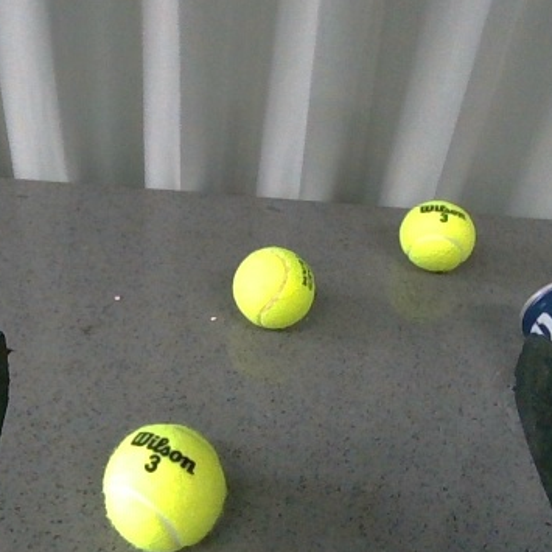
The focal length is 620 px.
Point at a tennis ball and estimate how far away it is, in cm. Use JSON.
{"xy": [164, 476], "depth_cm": 32.9}
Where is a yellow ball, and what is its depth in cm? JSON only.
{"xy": [437, 227], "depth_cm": 58.1}
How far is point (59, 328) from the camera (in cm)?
50.6
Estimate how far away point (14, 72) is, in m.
0.657
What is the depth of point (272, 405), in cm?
44.7
